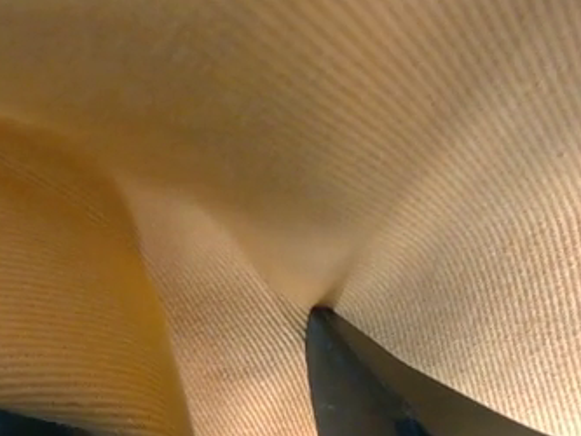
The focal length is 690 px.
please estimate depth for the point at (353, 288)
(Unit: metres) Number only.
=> 0.14
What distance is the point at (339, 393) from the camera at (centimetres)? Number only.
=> 12
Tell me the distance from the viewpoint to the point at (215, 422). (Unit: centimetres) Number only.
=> 15
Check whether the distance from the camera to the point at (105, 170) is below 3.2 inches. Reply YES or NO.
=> NO
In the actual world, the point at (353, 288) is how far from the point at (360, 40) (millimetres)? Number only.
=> 51
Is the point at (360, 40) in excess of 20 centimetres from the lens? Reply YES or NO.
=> NO
